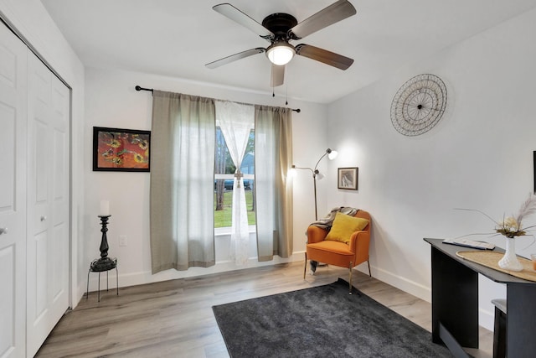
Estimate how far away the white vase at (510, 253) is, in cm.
134.4
